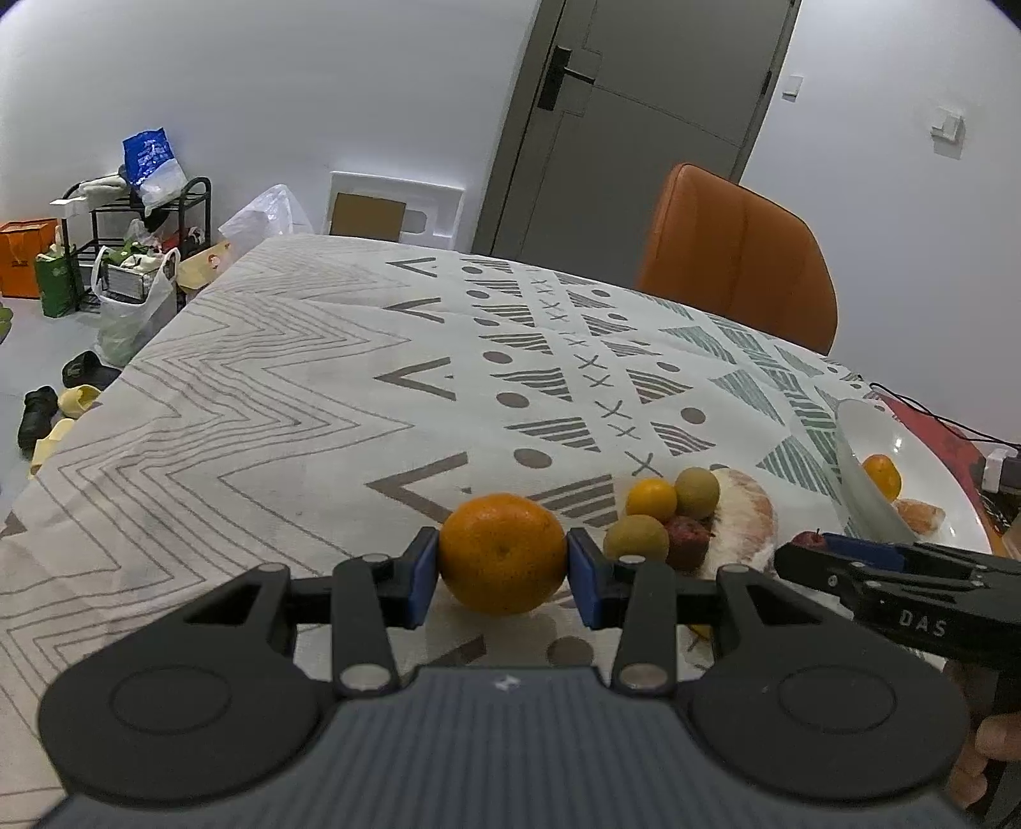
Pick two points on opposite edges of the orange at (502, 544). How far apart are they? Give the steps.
True size ≈ 3.7 cm
Edges: (502, 493), (502, 615)
Size in the image = 615 - 493 = 122 px
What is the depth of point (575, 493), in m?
0.21
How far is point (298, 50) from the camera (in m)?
1.06
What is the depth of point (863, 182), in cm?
89.5
